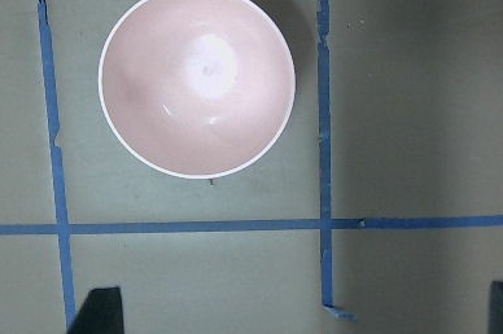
how much further forward from fingertips to the bowl at (195, 64)
Answer: 0.359 m.
How far left or right should I steer the arm to line up with the bowl at (195, 64)?
Answer: Left by 0.066 m.
Looking through the gripper camera, what's the vertical distance between the gripper's aim line and the bowl at (195, 64)?
Answer: Up by 0.036 m.
